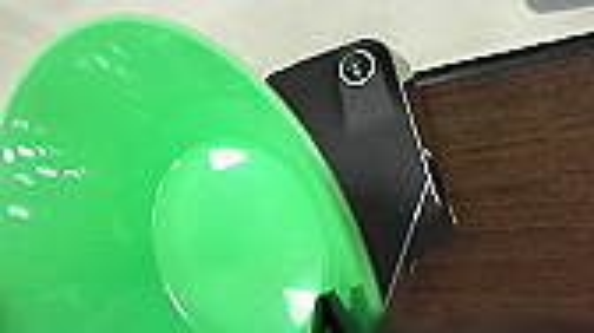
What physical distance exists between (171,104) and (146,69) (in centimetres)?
2.1

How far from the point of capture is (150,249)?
0.613ft

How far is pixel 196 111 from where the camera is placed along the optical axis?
17.0 centimetres

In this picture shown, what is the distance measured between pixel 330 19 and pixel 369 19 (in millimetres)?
105

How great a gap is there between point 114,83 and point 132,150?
0.122 feet

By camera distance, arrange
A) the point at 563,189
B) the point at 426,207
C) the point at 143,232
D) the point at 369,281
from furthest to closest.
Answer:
1. the point at 563,189
2. the point at 426,207
3. the point at 143,232
4. the point at 369,281

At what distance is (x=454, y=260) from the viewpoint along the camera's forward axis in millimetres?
596

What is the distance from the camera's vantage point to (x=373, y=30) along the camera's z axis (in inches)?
31.08

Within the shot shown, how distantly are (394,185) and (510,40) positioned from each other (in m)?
0.488

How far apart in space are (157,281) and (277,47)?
32.36 inches

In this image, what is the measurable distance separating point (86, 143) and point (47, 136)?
1.9cm

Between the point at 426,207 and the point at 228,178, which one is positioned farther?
the point at 426,207

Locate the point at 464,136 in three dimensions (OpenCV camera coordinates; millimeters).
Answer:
(351, -63, 665)

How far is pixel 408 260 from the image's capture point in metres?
0.412

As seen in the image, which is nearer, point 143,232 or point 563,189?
point 143,232

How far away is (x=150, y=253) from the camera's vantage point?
0.612ft

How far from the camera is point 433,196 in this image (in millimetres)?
408

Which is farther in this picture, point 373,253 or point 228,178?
point 373,253

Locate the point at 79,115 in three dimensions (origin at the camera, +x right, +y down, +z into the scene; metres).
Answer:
(-0.118, -0.028, 0.174)

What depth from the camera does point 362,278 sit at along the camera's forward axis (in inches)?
4.59

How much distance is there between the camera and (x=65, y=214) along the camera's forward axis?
0.581ft

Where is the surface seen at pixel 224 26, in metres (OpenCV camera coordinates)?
(-0.219, -0.428, 0.976)

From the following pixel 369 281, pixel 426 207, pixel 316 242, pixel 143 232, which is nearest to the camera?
pixel 369 281
